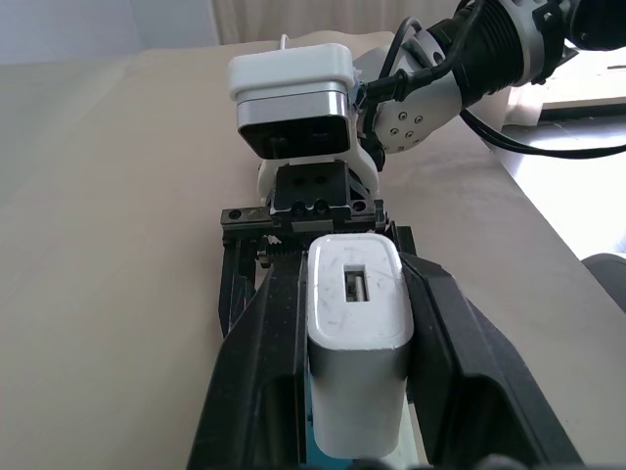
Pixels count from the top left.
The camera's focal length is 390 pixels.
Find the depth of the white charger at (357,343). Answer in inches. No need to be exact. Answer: 3 inches.
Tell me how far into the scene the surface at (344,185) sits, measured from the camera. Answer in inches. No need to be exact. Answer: 7 inches.
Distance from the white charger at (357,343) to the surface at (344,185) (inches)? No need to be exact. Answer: 4 inches.
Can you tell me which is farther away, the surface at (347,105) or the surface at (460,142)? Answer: The surface at (460,142).
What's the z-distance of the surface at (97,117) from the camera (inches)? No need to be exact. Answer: 16 inches.
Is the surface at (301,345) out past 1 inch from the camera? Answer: Yes.
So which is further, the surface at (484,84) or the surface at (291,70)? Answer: The surface at (484,84).
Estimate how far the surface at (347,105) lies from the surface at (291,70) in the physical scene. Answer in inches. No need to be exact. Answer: 1 inch.
